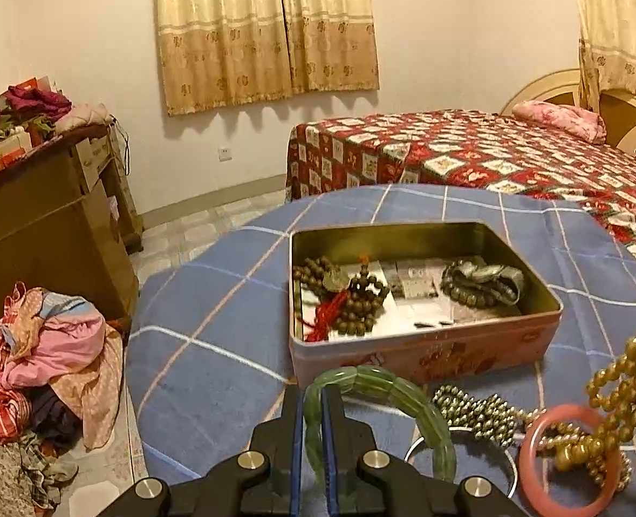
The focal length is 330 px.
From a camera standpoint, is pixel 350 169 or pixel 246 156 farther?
pixel 246 156

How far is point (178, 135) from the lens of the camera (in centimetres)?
193.3

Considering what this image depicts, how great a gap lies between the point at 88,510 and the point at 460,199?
113.8 centimetres

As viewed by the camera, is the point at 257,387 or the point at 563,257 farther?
the point at 563,257

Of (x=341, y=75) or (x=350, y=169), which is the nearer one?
(x=350, y=169)

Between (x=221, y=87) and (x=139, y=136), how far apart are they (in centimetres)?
60.4

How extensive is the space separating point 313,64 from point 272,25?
1.303ft

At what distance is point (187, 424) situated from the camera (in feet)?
0.58

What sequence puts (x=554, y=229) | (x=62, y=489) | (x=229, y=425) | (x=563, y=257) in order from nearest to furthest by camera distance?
1. (x=229, y=425)
2. (x=563, y=257)
3. (x=554, y=229)
4. (x=62, y=489)

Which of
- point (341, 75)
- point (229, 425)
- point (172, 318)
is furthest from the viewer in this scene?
point (341, 75)

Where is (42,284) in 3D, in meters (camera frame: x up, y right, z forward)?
(-0.046, -0.949, 0.858)

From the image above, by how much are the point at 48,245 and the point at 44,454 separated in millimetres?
661

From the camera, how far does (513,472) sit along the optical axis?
0.449 feet

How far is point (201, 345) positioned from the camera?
0.789ft

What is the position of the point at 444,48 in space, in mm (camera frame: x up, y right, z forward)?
(1907, 1112, 2372)

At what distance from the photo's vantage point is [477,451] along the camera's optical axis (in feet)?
0.51

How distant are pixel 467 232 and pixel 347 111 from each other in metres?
2.33

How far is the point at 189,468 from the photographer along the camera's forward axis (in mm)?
149

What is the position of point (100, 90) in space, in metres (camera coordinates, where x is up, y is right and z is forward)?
(1.102, -1.306, 1.541)

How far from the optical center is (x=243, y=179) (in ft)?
7.52

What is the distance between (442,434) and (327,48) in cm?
241.8

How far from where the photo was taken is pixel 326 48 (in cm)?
197.1

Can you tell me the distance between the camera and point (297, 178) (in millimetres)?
1543
